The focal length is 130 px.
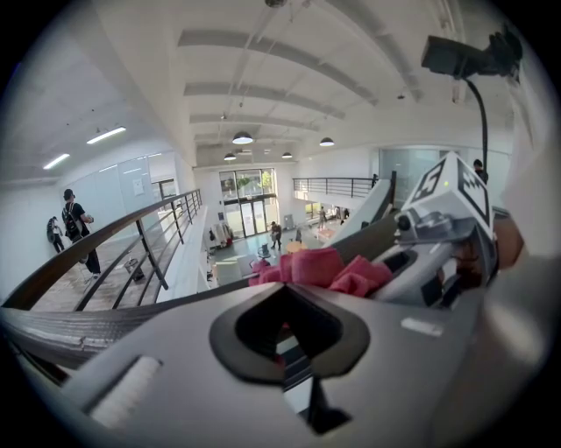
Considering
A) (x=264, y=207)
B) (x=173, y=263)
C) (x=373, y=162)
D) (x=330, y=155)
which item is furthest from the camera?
(x=264, y=207)

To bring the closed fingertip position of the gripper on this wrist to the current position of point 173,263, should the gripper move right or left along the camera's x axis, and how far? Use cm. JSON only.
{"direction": "left", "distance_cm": 153.3}

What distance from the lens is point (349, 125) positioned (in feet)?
14.31

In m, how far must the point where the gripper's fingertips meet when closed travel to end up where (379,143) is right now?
5.62

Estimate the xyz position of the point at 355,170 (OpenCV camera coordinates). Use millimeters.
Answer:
(3040, -1985, 4879)

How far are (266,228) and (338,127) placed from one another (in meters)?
7.06

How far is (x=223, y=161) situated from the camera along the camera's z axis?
6229mm

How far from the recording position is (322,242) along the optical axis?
721.2 centimetres

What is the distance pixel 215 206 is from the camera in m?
6.72

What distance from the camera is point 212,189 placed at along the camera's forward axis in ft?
21.26

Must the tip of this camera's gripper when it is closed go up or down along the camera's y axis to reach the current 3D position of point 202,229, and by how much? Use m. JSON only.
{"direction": "down", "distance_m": 0.291}

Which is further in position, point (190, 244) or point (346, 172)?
point (346, 172)

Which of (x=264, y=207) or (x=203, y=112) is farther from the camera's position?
(x=264, y=207)

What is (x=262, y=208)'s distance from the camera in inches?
328.67

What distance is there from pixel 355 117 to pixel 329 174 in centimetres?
279.2

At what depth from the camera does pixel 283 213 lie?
8.83 metres

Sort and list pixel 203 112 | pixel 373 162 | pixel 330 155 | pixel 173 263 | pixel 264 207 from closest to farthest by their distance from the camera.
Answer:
pixel 173 263 < pixel 203 112 < pixel 373 162 < pixel 330 155 < pixel 264 207

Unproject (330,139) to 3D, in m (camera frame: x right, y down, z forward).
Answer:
(1.707, -2.746, 4.057)

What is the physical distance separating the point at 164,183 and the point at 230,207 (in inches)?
151.96

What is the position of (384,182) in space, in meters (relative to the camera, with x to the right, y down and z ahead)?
(3.140, -1.094, 3.384)

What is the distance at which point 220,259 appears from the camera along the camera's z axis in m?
6.12

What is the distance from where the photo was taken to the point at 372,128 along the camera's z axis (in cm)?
367.8

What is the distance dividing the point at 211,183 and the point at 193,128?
3.00m

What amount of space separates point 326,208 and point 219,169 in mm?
7223

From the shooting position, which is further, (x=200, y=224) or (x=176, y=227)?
(x=200, y=224)

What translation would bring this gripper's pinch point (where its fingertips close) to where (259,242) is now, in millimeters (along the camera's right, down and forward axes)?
(-1293, 1400, 7441)

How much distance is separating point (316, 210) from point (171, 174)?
29.975 feet
